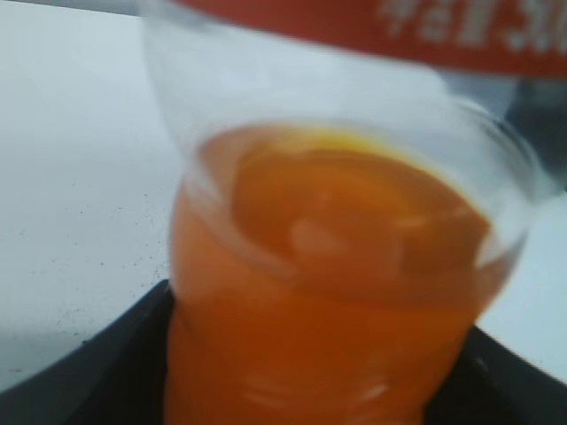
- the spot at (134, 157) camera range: 0.230m
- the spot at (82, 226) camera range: 0.183m
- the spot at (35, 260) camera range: 0.164m
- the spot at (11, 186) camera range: 0.198m
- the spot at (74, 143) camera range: 0.234m
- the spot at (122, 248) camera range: 0.175m
